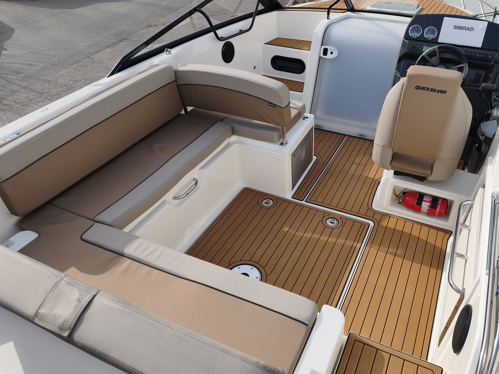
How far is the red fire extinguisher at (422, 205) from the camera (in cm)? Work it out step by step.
Edge pixels: (402, 198), (447, 208)
True span ≈ 29.5 cm
Apparent span = √((447 − 402)² + (208 − 198)²) = 46 px
Focal length ≈ 400 px
Distance from the camera = focal length × true span ÷ apparent span = 400 × 29.5 ÷ 46 = 256.5 cm
